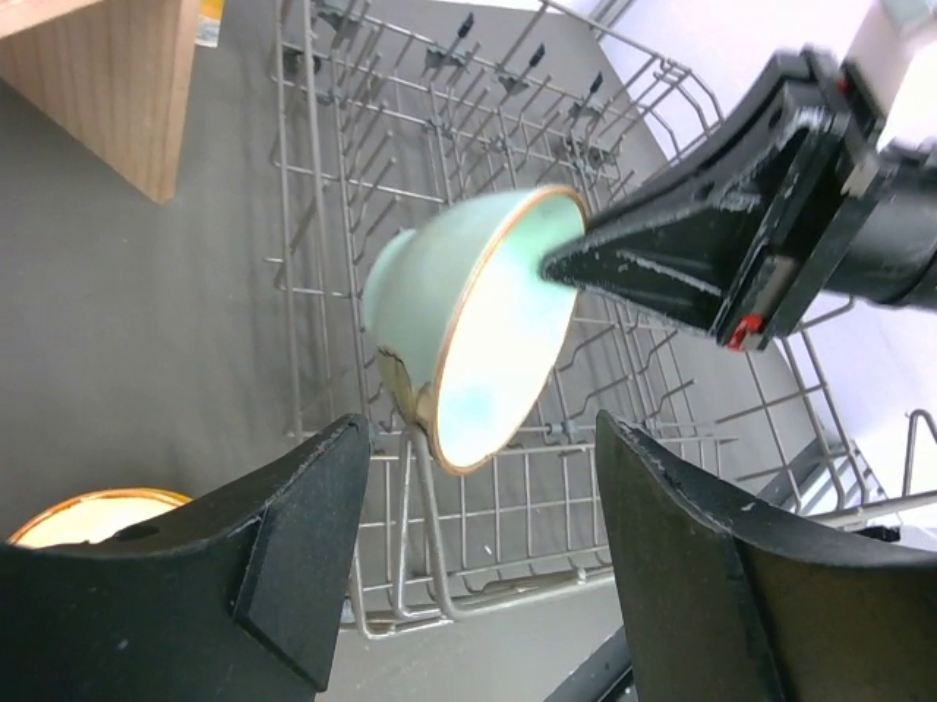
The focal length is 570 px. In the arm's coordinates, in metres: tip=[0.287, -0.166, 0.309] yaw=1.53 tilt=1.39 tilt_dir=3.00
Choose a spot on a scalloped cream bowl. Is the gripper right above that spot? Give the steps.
Scalloped cream bowl: pixel (441, 313)
Going straight down, the gripper lands at: (270, 564)
Offset right in the picture ≈ -0.005 m (as if seen from straight overhead; perspective puts the point's pixel right of the landing spot)
Offset up in the picture ≈ 0.042 m
Picture right, in the arm's axes = (cos(yaw), sin(yaw)) = (cos(1.53), sin(1.53)) = (0.041, 0.999)
Picture up, in the arm's axes = (-sin(yaw), cos(yaw)) = (-0.999, 0.041)
Move = offset right × picture right + offset up × picture up = -0.005 × (0.041, 0.999) + 0.042 × (-0.999, 0.041) = (-0.042, -0.003) m
Target = tip + move = (0.287, -0.166) + (-0.042, -0.003) = (0.245, -0.169) m
Length of the move = √((-0.042)² + (-0.003)²) = 0.042 m
Lined up (within 0.02 m)? 0.042 ≥ 0.02, so no
